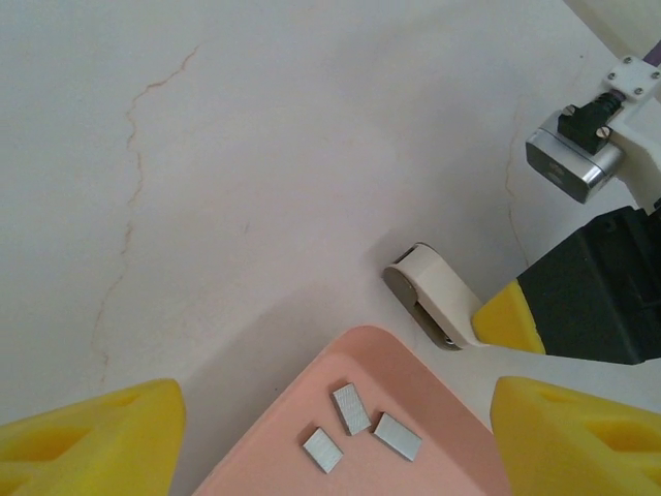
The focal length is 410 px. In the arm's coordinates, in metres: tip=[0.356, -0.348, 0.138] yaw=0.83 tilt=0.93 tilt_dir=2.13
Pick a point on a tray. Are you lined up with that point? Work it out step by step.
Tray: pixel (280, 466)
Going straight down, the gripper lands at: (257, 417)
Error right in the picture ≈ 0.013 m
Error up in the picture ≈ -0.020 m
Picture right, in the arm's axes = (cos(yaw), sin(yaw)) = (cos(0.83), sin(0.83)) = (0.675, 0.738)
Picture up, in the arm's axes = (-sin(yaw), cos(yaw)) = (-0.738, 0.675)
Move = error right × picture right + error up × picture up = 0.013 × (0.675, 0.738) + (-0.020) × (-0.738, 0.675) = (0.024, -0.004) m
Target = tip + move = (0.356, -0.348) + (0.024, -0.004) = (0.380, -0.352) m
Length of the move = √(0.024² + (-0.004)²) = 0.024 m
Lined up (within 0.02 m)? 0.024 ≥ 0.02, so no
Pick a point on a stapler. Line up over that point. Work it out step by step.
Stapler: pixel (434, 295)
Going straight down, the gripper lands at: (257, 417)
Error right in the picture ≈ 0.088 m
Error up in the picture ≈ 0.062 m
Picture right, in the arm's axes = (cos(yaw), sin(yaw)) = (cos(0.83), sin(0.83)) = (0.675, 0.738)
Picture up, in the arm's axes = (-sin(yaw), cos(yaw)) = (-0.738, 0.675)
Move = error right × picture right + error up × picture up = 0.088 × (0.675, 0.738) + 0.062 × (-0.738, 0.675) = (0.014, 0.107) m
Target = tip + move = (0.356, -0.348) + (0.014, 0.107) = (0.370, -0.241) m
Length of the move = √(0.014² + 0.107²) = 0.108 m
Lined up to begin with (within 0.02 m)? 0.108 ≥ 0.02, so no
